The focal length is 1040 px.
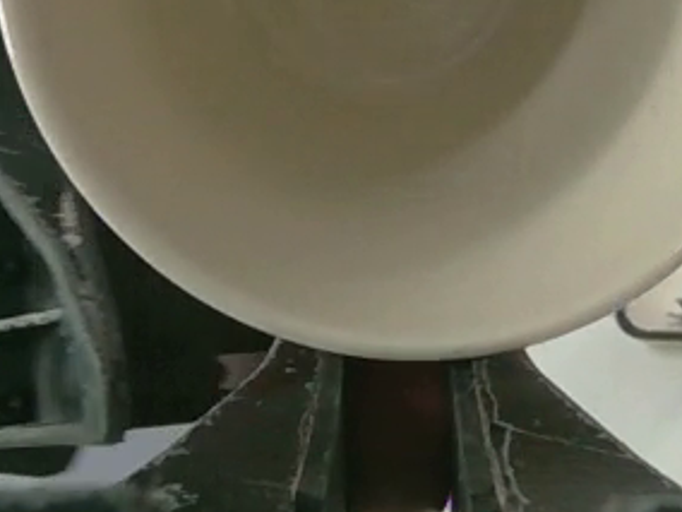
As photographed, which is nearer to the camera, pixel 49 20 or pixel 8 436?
pixel 49 20

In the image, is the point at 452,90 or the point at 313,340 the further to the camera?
the point at 452,90

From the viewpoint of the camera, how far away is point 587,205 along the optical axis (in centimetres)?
11.3

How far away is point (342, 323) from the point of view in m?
0.106

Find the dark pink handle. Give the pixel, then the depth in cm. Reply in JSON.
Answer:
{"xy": [395, 453], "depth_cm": 12.1}

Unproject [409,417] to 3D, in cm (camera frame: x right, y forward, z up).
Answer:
(0.8, 12.1, -1.8)

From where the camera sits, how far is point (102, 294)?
0.218 meters

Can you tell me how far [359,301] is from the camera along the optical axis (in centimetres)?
10.9

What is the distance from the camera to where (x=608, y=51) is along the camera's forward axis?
123 millimetres

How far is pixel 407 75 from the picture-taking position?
13.6 centimetres

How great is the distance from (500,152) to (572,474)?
0.054 metres

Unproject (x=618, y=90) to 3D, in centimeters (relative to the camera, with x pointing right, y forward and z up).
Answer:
(3.3, 11.9, 2.0)

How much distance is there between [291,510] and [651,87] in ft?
0.228

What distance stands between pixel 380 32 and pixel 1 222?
0.429ft

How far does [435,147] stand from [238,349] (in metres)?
0.142

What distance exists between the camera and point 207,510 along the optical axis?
72 mm

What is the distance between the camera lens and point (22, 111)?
0.229 metres

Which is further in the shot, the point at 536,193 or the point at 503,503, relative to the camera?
the point at 536,193
